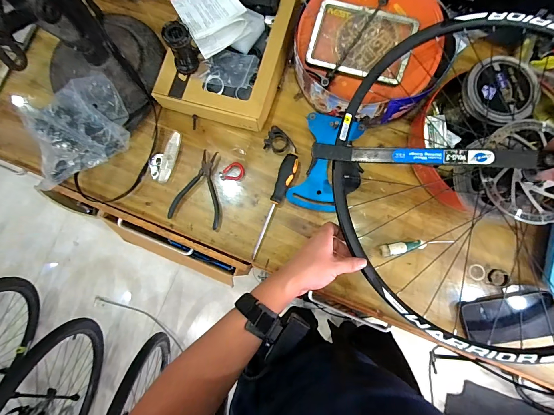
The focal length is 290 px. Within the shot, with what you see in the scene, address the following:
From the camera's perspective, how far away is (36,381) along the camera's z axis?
919 millimetres

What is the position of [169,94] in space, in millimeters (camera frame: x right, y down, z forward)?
(-220, -232, 604)

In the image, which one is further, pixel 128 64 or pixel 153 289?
pixel 153 289

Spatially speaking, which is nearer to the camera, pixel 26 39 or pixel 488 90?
pixel 488 90

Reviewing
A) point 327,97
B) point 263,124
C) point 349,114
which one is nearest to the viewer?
point 349,114

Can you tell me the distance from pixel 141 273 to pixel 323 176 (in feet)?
3.83

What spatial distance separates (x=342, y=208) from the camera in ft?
1.55

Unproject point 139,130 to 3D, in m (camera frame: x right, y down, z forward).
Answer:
(-0.304, -0.170, 0.648)

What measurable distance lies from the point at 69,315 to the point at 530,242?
1.73 meters

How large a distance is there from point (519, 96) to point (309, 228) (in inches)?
17.39

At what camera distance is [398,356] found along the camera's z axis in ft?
2.29

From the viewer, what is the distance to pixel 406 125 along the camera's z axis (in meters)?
0.63

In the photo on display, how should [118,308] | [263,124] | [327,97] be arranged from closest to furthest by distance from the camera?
1. [327,97]
2. [263,124]
3. [118,308]

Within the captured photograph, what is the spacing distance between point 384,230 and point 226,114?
15.84 inches

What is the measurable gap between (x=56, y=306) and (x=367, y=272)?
1.56m

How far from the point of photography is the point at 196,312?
54.45 inches

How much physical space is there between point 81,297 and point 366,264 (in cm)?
141.4

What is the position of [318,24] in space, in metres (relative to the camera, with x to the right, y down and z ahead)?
(0.082, -0.358, 0.576)

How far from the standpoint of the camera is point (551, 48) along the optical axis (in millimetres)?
598

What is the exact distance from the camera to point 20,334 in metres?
1.23

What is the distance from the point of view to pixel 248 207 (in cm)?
61.1

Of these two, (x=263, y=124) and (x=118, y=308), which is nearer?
(x=263, y=124)

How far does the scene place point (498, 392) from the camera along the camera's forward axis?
1.26m
